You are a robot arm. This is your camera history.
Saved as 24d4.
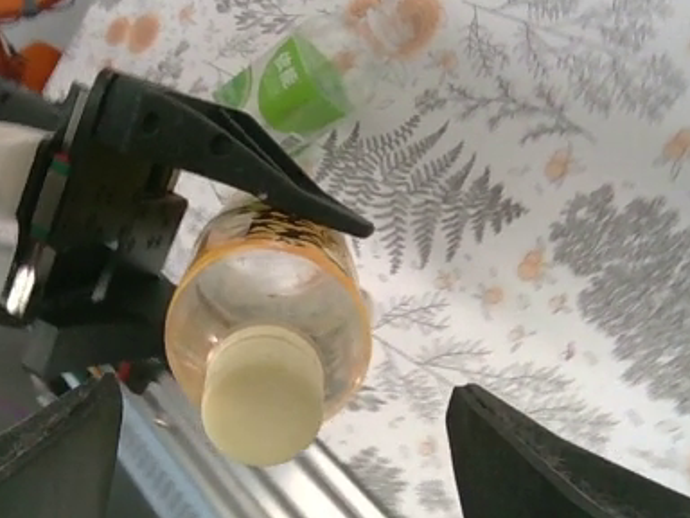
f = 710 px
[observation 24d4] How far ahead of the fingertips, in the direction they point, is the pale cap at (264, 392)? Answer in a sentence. The gripper's remaining advance to be level with the pale cap at (264, 392) is 11 millimeters.
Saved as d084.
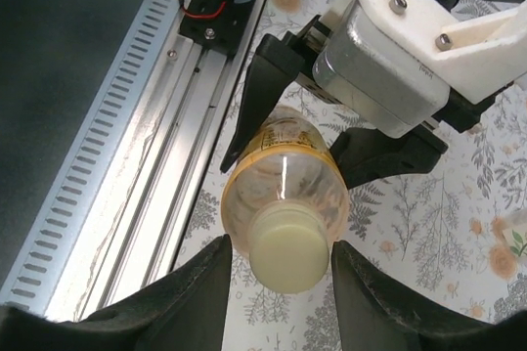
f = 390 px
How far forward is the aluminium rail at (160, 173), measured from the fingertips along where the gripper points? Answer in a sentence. The along-axis distance from the fingertips to the aluminium rail at (160, 173) works out to 194 millimeters.
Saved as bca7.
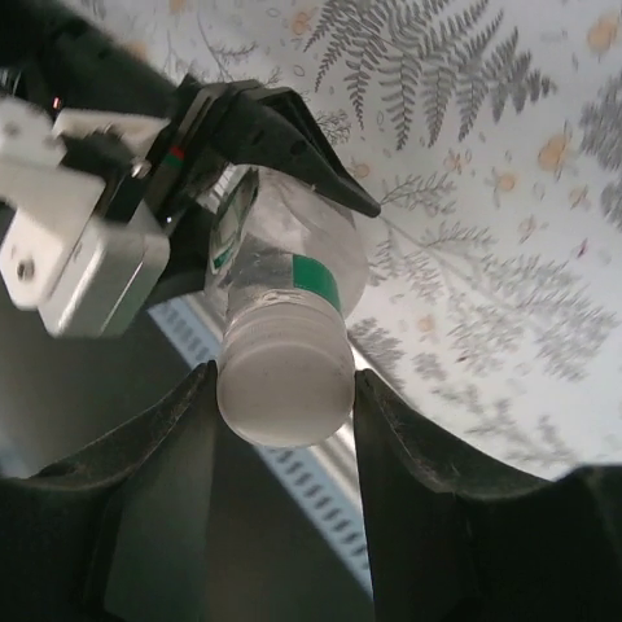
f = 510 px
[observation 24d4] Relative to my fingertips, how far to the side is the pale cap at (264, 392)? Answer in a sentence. The side-to-side move that centers the gripper on the pale cap at (264, 392) is 5 millimeters left.
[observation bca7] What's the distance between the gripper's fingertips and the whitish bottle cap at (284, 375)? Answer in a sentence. Measured from the fingertips, the whitish bottle cap at (284, 375) is 14 millimeters away.
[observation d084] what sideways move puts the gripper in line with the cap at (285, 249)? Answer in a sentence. The arm's lateral step to align the jaws with the cap at (285, 249) is 2 millimeters right.
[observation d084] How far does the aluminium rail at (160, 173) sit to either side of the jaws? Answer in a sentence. The lateral offset of the aluminium rail at (160, 173) from the gripper fingertips is 128 millimeters left.
